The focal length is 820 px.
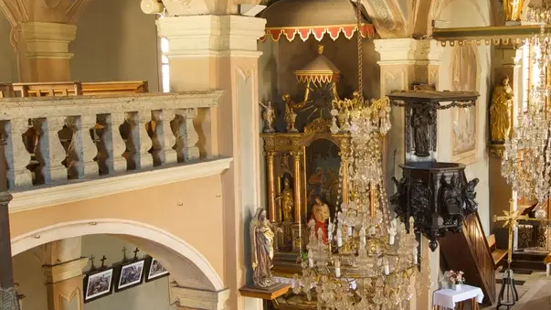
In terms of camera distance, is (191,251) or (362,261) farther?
(191,251)

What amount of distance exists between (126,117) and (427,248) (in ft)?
26.9

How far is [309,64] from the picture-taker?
57.2 feet

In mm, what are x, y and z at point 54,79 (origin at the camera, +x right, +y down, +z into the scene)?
(-3420, -1167, 13256)

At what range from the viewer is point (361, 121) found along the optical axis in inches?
335

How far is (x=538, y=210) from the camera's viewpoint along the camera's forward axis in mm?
22069

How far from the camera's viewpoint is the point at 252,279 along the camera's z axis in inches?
403

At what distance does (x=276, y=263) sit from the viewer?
639 inches

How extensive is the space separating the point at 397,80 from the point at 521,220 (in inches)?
326

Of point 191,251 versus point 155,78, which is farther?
point 155,78

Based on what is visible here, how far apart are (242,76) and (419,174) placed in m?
3.92

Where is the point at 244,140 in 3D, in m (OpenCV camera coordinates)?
(-0.37, -0.17, 10.12)

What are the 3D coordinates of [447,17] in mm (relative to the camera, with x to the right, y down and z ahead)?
(3351, -2667, 16009)

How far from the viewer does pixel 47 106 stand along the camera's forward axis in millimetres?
7559

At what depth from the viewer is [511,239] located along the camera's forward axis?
1849cm

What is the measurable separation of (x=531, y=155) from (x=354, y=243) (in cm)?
571

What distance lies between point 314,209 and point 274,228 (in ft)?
3.01

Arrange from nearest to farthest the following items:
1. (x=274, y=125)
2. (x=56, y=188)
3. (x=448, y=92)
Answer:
(x=56, y=188) → (x=448, y=92) → (x=274, y=125)

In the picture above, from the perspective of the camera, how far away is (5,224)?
9.18ft

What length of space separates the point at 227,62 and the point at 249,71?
1.47ft

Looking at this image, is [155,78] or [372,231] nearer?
[372,231]

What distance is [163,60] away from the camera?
15.3 metres

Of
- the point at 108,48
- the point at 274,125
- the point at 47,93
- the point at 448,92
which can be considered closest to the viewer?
the point at 47,93
